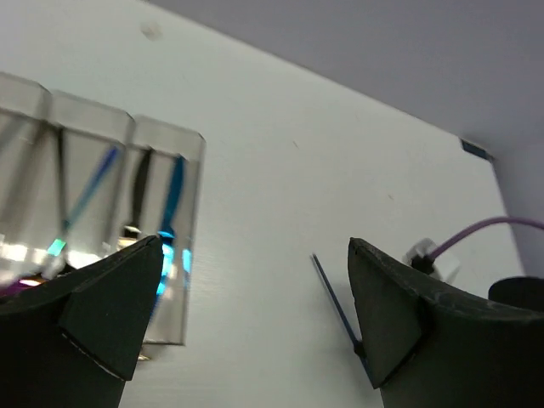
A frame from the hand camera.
What's the camera depth reading for the containers at (161,152) in inches? Roughly is fine. Leave out the unit. 16
What distance is the point at (475,92) from the camera at in inches? Roughly is fine. Leave out the unit. 26
If I'm looking through this camera, how far away is the distant stick at (333,297) in inches? Roughly is fine. Leave out the unit. 18
For the point at (322,277) and the point at (113,327), which is farther from the camera? point at (322,277)
Next: the point at (92,162) or the point at (445,31), which is closer to the camera? point at (92,162)
